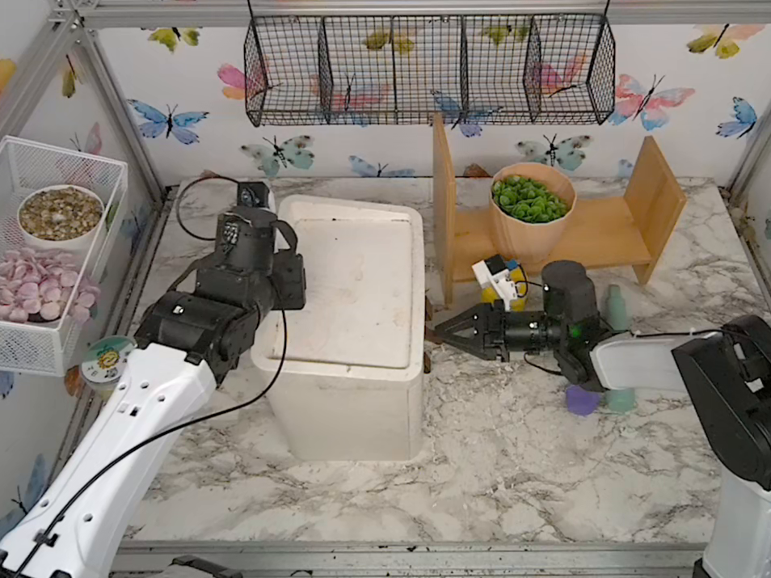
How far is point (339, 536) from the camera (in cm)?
82.5
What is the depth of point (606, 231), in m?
1.058
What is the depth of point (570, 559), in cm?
82.4
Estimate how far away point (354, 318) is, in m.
0.763
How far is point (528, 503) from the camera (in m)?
0.853
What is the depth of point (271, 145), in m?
1.208
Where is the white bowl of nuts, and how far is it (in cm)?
(56, 216), 73.6 cm
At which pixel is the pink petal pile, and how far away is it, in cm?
(25, 283), 63.6 cm
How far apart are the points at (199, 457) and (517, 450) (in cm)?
46.7
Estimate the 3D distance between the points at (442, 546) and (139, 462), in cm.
51.8
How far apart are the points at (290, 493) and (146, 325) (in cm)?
44.8
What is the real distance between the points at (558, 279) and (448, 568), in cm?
41.8
